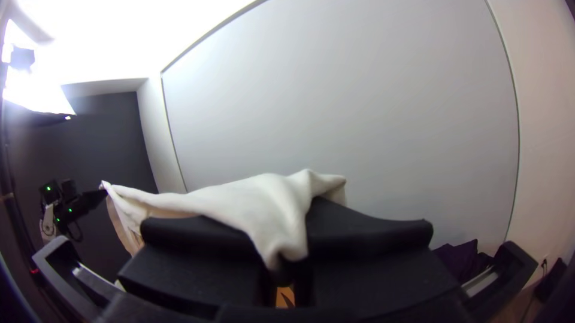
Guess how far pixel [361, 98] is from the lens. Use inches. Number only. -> 27
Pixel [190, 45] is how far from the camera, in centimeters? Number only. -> 100
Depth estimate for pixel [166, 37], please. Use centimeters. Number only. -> 110
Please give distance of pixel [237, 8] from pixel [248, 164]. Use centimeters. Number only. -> 75
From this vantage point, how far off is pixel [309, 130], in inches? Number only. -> 31
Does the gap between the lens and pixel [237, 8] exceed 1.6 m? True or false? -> false
